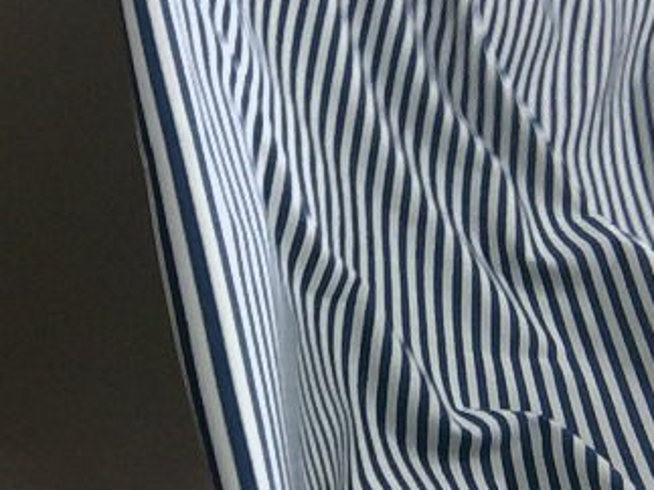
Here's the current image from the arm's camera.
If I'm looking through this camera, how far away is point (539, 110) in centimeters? 35.3 cm
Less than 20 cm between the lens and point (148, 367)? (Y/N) N
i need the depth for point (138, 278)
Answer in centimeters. 27.8 cm
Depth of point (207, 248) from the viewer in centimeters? 16.8 cm
